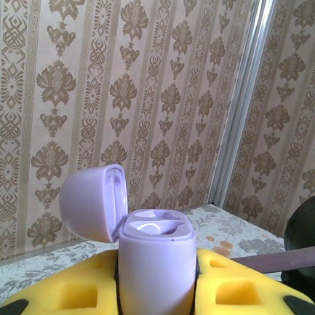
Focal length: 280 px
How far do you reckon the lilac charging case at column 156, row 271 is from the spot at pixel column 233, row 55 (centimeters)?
82.1
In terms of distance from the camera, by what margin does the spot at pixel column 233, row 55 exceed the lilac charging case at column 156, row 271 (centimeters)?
73.1
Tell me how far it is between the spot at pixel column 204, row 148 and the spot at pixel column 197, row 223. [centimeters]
22.1
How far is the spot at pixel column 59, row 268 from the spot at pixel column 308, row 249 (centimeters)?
44.6
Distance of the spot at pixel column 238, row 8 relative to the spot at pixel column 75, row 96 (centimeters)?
52.2
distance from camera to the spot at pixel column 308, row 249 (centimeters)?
10.7
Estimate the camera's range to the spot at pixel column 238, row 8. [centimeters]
75.1
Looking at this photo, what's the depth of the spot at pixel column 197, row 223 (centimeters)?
73.3
